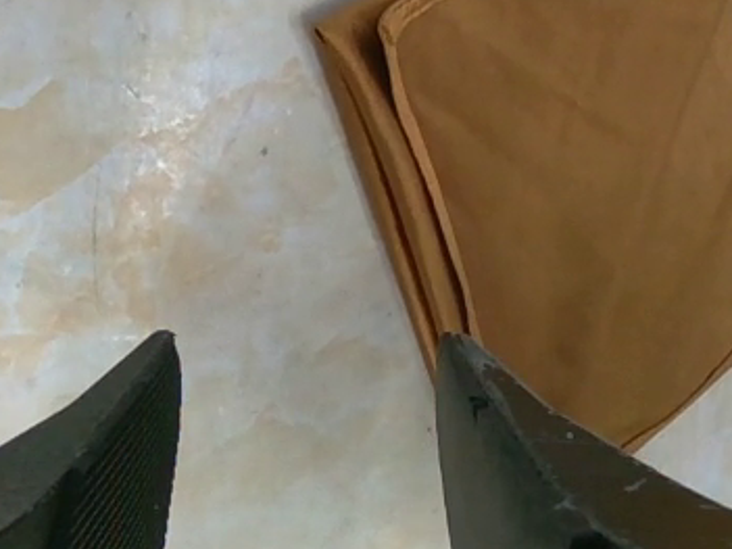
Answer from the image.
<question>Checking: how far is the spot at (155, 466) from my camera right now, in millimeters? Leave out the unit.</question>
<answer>120</answer>
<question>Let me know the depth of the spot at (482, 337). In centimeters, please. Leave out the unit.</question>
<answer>33.3</answer>
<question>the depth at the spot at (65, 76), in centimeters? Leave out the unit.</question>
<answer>22.4</answer>
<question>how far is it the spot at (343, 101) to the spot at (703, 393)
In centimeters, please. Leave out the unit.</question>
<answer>26.3</answer>
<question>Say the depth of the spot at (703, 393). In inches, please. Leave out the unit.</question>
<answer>17.4</answer>
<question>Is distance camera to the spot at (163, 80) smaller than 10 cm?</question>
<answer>no</answer>
